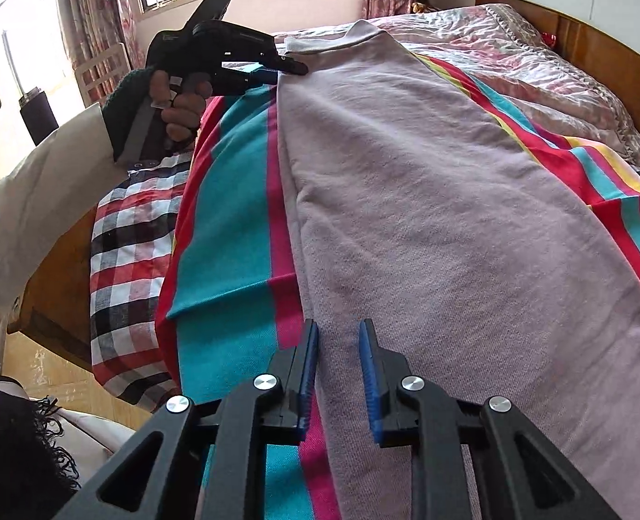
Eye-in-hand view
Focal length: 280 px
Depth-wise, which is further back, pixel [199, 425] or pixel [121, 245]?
pixel [121, 245]
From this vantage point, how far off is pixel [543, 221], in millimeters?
144 millimeters
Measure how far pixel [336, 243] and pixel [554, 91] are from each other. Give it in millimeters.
1209 millimeters
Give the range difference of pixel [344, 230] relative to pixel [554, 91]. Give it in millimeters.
-502 millimeters
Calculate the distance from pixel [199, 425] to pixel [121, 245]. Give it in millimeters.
493 millimeters
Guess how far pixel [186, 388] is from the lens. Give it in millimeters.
132 millimeters
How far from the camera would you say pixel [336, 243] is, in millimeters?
154 millimeters
